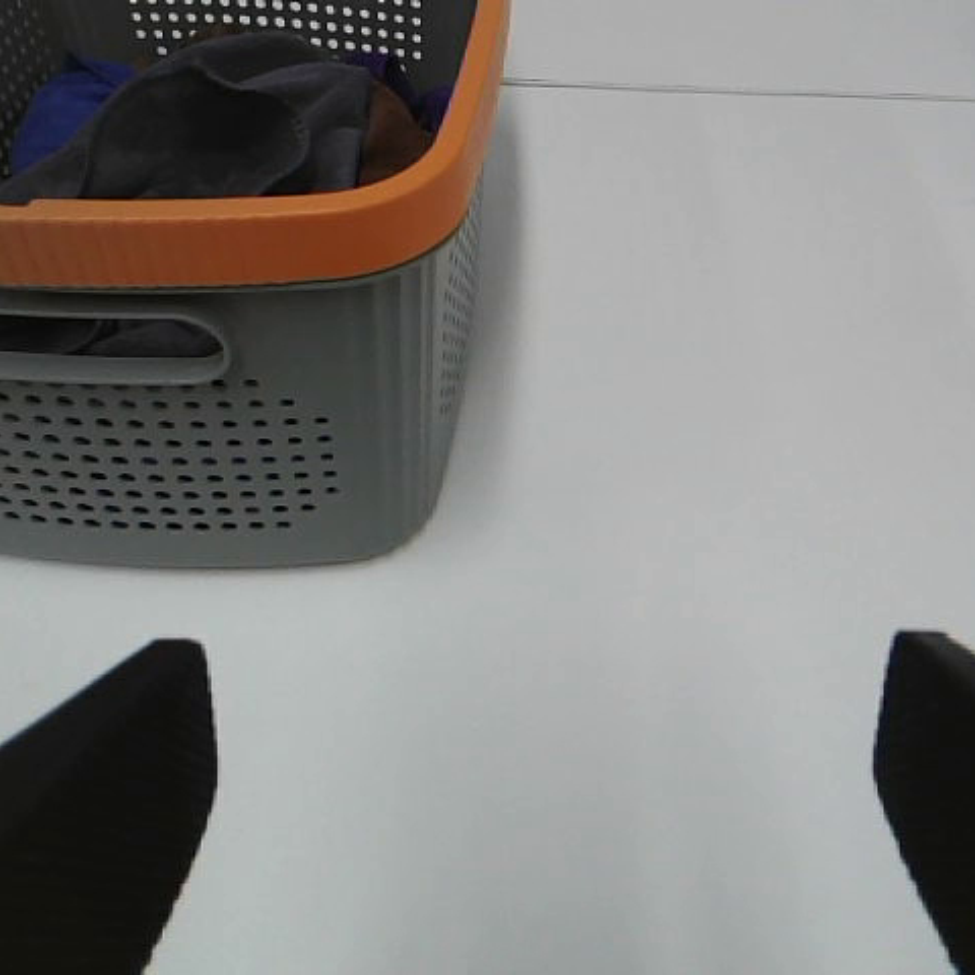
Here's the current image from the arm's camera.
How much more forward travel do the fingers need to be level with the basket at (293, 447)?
Roughly 23.5 cm
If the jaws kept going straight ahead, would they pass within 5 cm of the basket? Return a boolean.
False
